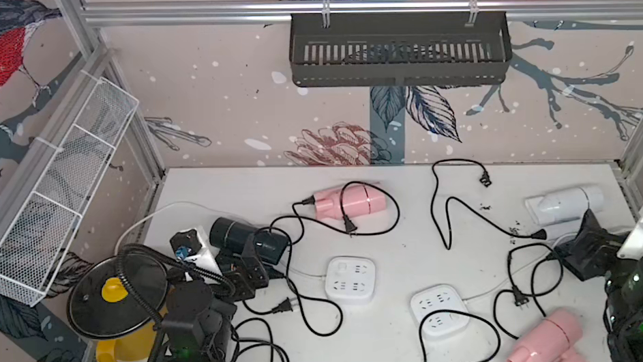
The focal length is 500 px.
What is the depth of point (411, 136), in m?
1.216
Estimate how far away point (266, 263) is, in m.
1.028
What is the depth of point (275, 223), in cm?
106.1
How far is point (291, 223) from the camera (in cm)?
110.0
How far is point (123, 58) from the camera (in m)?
1.040
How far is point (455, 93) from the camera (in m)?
1.124
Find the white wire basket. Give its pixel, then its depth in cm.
(24, 264), 73.2 cm
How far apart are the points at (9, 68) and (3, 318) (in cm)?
39.6
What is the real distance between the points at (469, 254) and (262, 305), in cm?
44.7
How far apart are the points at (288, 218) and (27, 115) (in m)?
0.500
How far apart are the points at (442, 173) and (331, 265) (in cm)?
38.8
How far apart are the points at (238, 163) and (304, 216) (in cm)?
28.0
